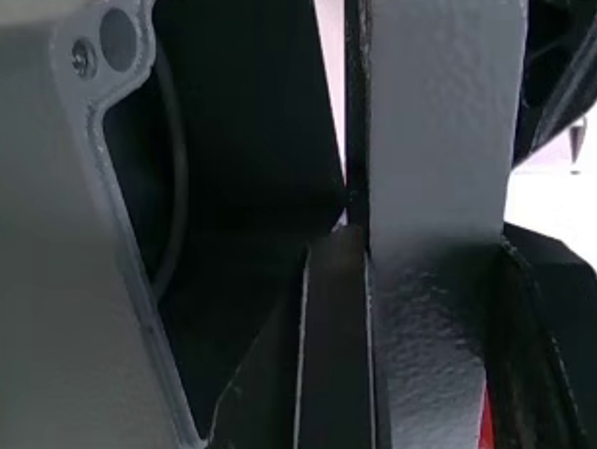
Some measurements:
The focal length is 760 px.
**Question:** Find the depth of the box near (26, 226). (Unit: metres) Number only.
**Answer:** 0.09

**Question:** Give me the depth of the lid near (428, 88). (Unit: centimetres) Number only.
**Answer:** 8

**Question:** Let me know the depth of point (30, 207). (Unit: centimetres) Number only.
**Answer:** 9

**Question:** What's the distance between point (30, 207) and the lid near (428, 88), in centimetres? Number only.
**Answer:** 5

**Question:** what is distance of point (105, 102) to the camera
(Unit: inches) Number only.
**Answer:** 3

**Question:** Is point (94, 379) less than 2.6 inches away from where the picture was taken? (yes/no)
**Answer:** no

